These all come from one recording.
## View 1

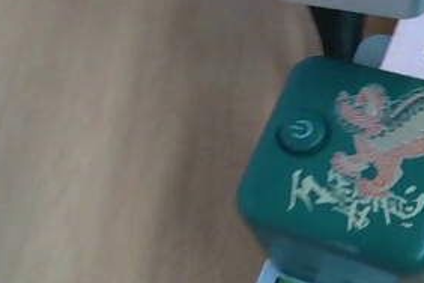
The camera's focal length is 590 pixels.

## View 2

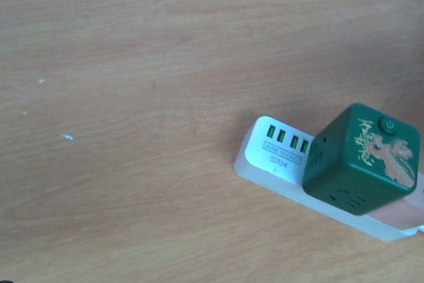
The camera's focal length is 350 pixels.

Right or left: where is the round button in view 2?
Right
